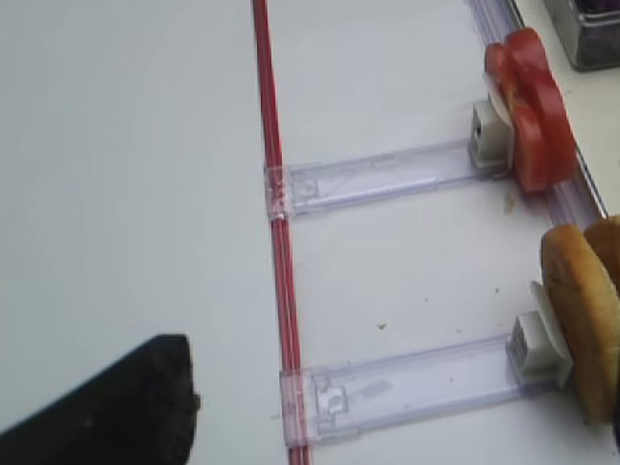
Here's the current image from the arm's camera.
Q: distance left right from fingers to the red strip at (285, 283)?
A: To be in line with the red strip at (285, 283), the fingertips should slide 6.6 centimeters to the left.
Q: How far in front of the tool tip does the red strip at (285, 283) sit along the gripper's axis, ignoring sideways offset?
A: Along the tool axis, the red strip at (285, 283) sits beyond the tool tip by 23.3 centimeters.
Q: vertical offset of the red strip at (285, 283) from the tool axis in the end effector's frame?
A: The up/down move of the end effector in its own frame that lines it up with the red strip at (285, 283) is 9.6 centimeters down.
